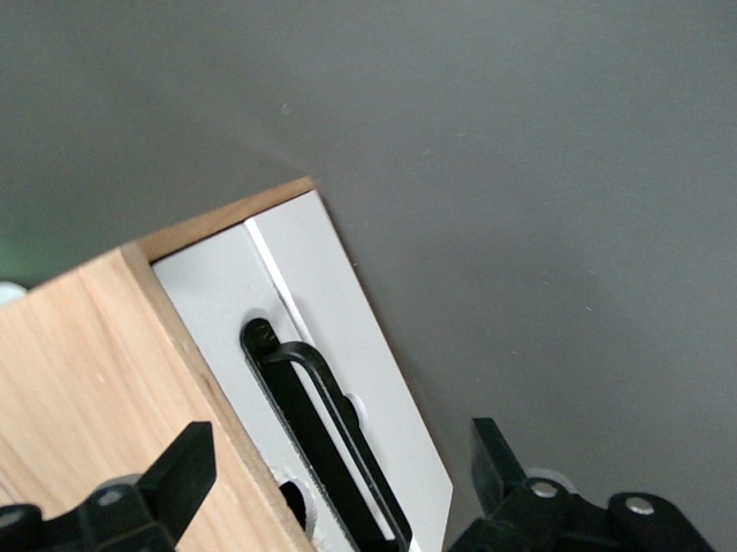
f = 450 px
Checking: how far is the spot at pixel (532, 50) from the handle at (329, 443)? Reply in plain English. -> The spot at pixel (532, 50) and the handle at (329, 443) sit about 29.2 centimeters from each other.
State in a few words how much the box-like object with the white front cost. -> Can't tell from the photo.
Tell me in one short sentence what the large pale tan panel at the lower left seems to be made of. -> It seems to be made of light-coloured wood.
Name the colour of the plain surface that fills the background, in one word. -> Grey
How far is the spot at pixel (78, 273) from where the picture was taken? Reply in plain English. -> The spot at pixel (78, 273) appears at a camera distance of 21.5 centimeters.
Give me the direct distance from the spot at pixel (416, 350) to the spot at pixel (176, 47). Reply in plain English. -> Measured point to point, the spot at pixel (416, 350) and the spot at pixel (176, 47) are 33.7 centimeters apart.
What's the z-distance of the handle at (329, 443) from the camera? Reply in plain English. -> The image puts the handle at (329, 443) at a depth of 27.2 centimeters.
